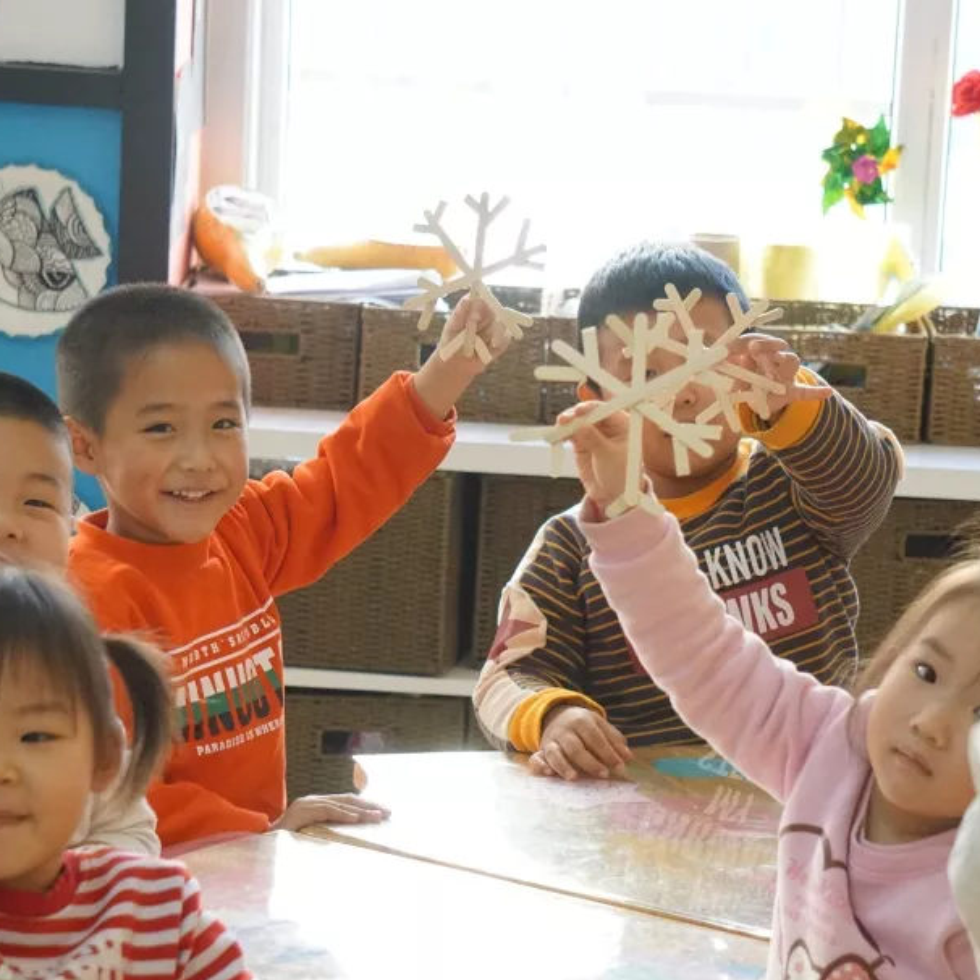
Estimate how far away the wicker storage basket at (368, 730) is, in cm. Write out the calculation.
Edges: (285, 741), (471, 743)
Actual span ≈ 29.1 cm
Apparent span = √((471 - 285)² + (743 - 741)²) = 186 px
Focal length ≈ 2030 px
Distance from the camera = focal length · actual span / apparent span = 2030 · 29.1 / 186 = 317.6 cm
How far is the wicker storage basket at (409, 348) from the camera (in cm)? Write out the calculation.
Edges: (357, 375), (573, 389)
Actual span ≈ 33.4 cm
Apparent span = √((573 - 357)² + (389 - 375)²) = 216 px
Distance from the camera = focal length · actual span / apparent span = 2030 · 33.4 / 216 = 313.9 cm
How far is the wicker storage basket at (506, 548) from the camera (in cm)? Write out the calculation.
Edges: (491, 474), (477, 666)
Actual span ≈ 29.8 cm
Apparent span = √((491 - 477)² + (666 - 474)²) = 193 px
Distance from the camera = focal length · actual span / apparent span = 2030 · 29.8 / 193 = 313.4 cm
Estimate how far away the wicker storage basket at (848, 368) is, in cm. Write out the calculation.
Edges: (780, 302), (924, 407)
Actual span ≈ 27.3 cm
Apparent span = √((924 - 780)² + (407 - 302)²) = 178 px
Distance from the camera = focal length · actual span / apparent span = 2030 · 27.3 / 178 = 311.3 cm
